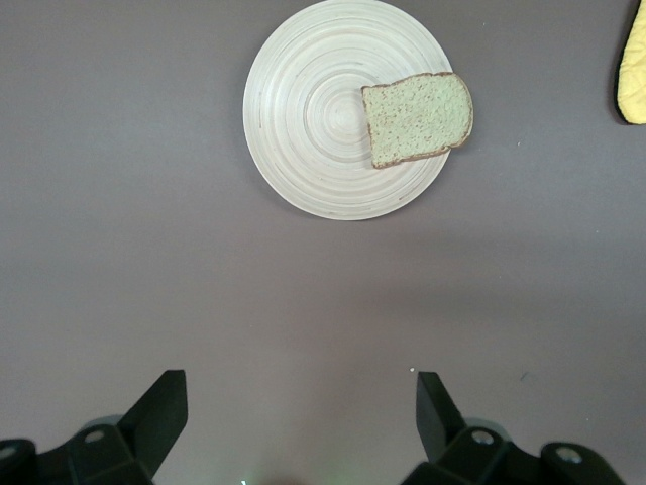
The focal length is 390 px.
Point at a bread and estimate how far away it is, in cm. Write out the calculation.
Position in the image: (416, 118)
Edges: (368, 128), (472, 105)
Apparent size = √((472 - 368)² + (128 - 105)²) = 107 px
True size ≈ 14.2 cm
Distance = focal length · true size / apparent size = 390 · 14.2 / 107 = 51.8 cm
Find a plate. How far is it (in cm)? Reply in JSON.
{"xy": [304, 121], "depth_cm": 57.9}
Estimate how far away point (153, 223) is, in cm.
61.6
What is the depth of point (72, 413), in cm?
67.2
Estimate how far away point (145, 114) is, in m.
0.589
